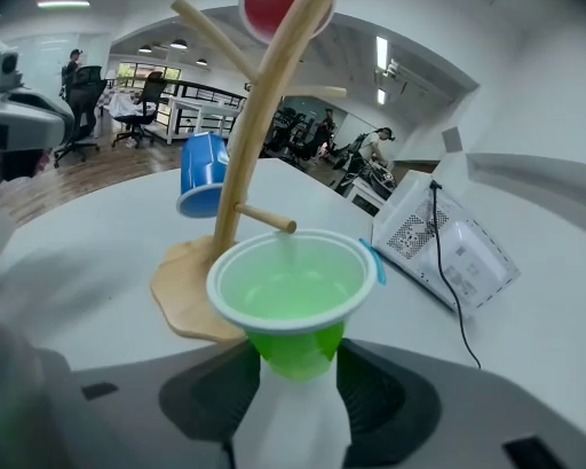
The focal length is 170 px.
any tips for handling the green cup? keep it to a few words grip gently, don't squeeze it
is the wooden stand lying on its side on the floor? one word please no
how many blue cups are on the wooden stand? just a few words one blue cup
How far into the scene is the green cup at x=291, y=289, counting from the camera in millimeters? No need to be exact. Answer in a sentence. I'd estimate 96 mm.
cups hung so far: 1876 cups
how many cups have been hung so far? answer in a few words 1876 cups
